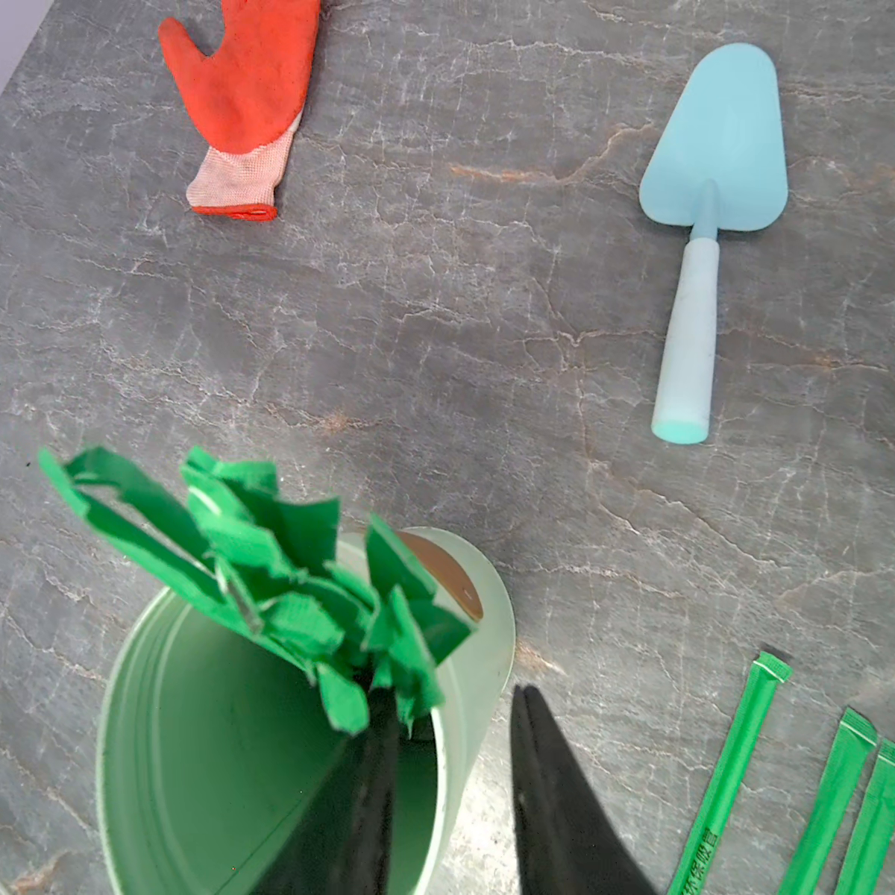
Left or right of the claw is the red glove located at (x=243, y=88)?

Left

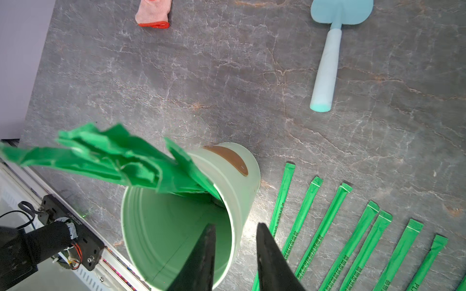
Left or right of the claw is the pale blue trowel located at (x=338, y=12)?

Right

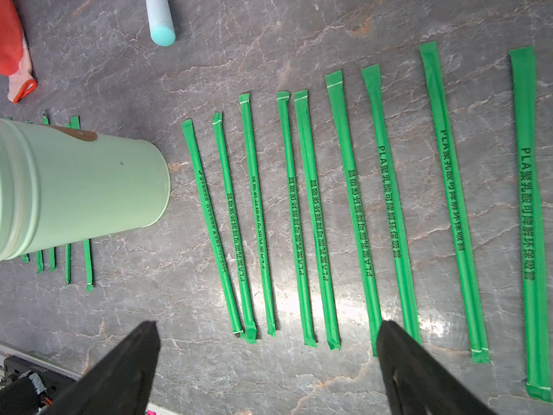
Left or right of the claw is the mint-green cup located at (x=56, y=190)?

Left

